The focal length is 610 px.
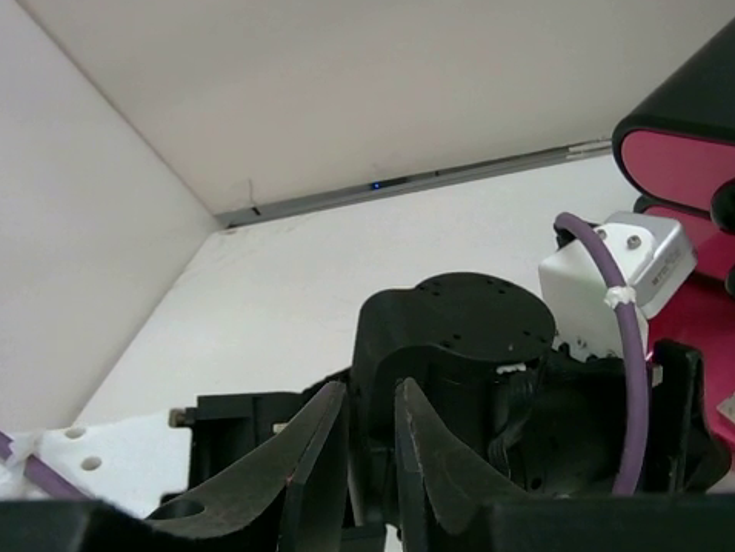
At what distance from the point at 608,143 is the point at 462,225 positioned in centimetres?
18.6

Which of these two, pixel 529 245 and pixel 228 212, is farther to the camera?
pixel 228 212

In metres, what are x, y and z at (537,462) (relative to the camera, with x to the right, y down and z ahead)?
(0.065, 0.071, 0.225)

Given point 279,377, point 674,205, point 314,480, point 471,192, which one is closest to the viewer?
point 314,480

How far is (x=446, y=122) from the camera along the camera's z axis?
2.483 ft

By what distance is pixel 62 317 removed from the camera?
84.4cm

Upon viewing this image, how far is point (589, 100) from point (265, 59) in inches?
15.64

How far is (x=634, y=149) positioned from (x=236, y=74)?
0.591m

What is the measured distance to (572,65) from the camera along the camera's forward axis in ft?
2.125

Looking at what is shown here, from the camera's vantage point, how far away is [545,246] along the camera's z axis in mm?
594

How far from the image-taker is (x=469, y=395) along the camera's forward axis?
0.206 metres

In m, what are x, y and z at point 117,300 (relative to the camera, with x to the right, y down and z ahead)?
(-0.368, 0.037, 0.908)

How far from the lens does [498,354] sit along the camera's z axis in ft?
0.657

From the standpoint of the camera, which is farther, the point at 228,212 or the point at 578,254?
the point at 228,212

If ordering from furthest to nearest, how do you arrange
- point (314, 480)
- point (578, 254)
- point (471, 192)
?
point (471, 192) > point (578, 254) > point (314, 480)

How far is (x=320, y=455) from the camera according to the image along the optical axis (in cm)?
9.7

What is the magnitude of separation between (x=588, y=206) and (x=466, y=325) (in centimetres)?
44.2

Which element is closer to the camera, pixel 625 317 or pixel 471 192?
pixel 625 317

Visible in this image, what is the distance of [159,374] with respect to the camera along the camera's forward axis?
2.614ft

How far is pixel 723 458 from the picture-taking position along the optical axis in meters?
0.329

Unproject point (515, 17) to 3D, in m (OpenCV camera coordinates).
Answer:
(0.153, -0.266, 0.634)

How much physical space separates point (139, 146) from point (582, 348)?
2.808 feet

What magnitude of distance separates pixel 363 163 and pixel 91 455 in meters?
0.670
